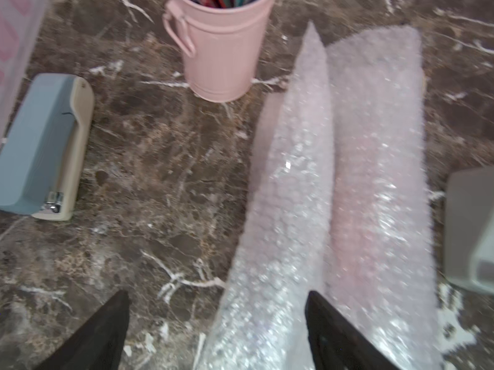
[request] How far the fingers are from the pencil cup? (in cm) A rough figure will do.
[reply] 18
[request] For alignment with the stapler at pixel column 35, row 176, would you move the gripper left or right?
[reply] left
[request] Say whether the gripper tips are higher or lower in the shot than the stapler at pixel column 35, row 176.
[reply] lower
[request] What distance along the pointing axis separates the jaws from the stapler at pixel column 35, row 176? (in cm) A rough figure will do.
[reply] 11
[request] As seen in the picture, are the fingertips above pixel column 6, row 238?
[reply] no
